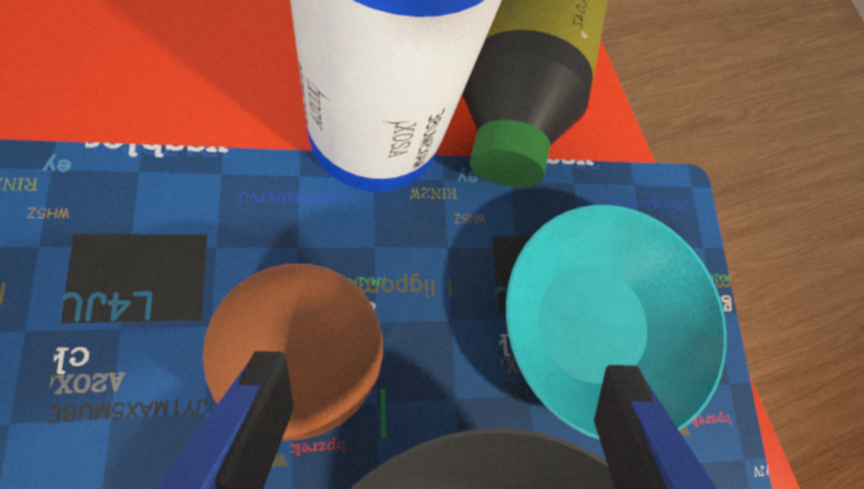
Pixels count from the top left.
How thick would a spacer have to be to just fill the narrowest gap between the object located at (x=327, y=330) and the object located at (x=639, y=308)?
About 5cm.
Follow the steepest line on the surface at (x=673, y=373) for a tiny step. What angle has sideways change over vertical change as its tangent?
About 46 degrees.
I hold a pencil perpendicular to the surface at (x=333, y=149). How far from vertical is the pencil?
About 90 degrees.
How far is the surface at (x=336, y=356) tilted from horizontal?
About 29 degrees.
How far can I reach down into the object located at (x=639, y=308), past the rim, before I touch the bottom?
About 2cm.
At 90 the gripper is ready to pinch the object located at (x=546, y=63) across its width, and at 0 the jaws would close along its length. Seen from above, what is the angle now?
About 78 degrees.
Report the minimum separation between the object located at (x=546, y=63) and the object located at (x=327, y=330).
About 7cm.
